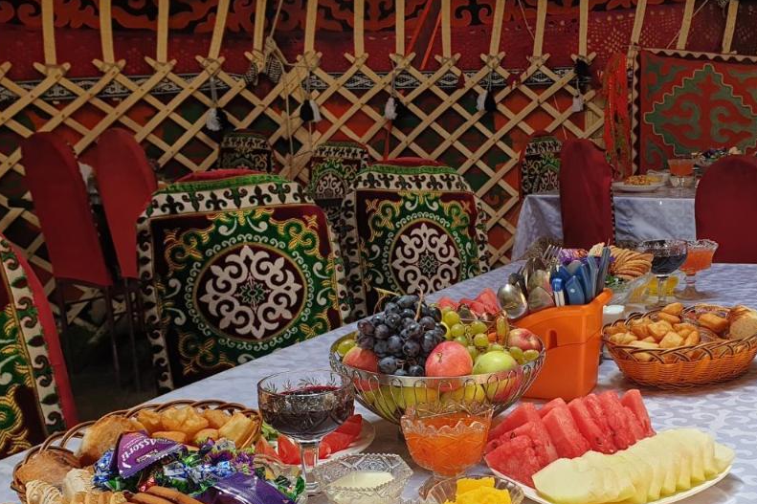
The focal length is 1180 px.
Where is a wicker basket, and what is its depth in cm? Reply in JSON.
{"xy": [132, 411], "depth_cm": 120.9}
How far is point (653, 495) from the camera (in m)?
1.10
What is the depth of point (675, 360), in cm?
142.6
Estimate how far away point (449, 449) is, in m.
1.16
